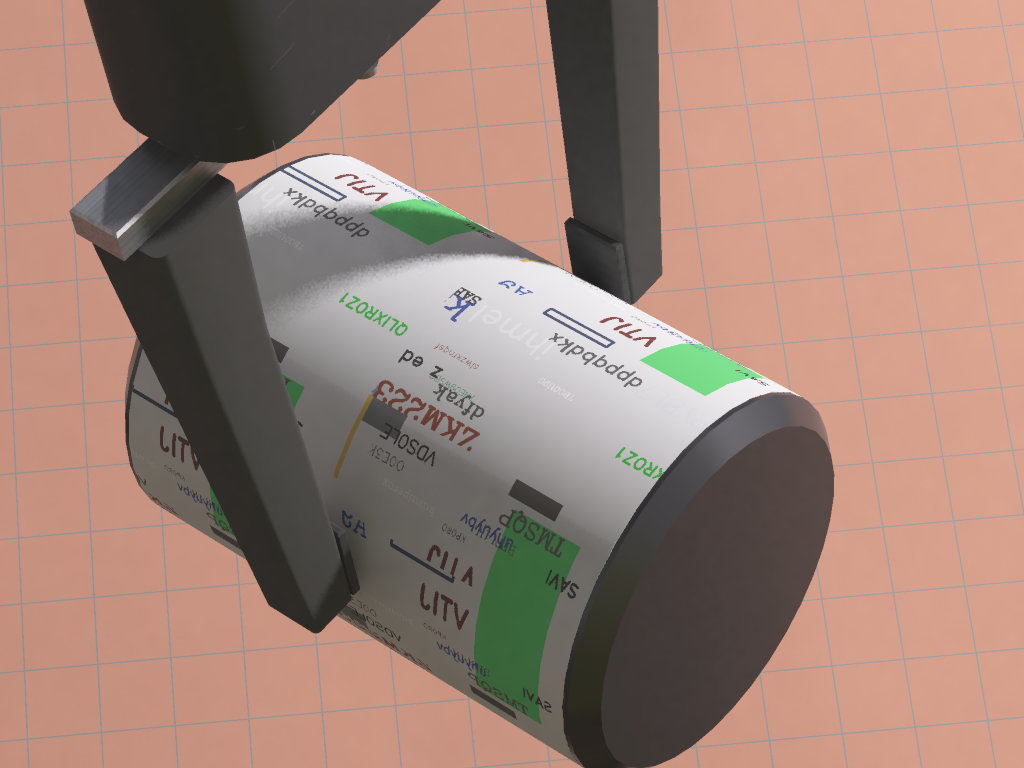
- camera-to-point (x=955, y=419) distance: 97.8 cm
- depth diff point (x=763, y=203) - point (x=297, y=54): 48.8 cm
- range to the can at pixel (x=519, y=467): 60.5 cm
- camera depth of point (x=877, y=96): 102.4 cm
